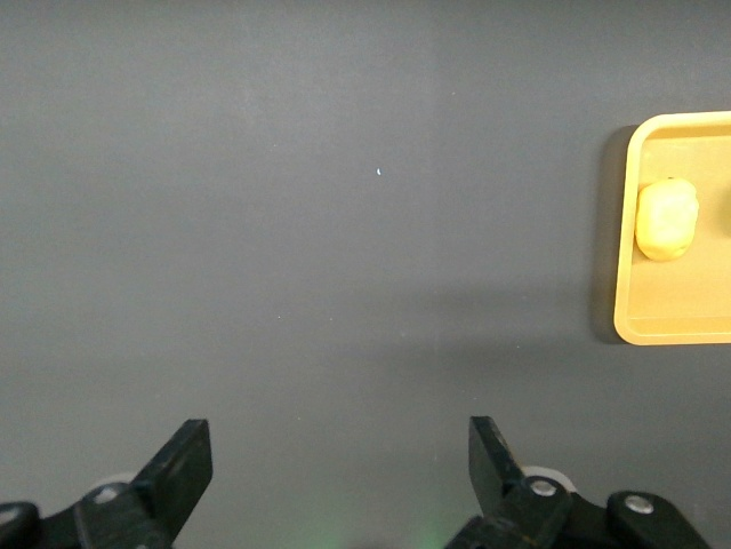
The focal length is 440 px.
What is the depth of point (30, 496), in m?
0.660
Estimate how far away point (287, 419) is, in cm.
61.0
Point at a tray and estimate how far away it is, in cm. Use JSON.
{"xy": [674, 302], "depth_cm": 54.5}
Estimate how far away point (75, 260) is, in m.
0.563
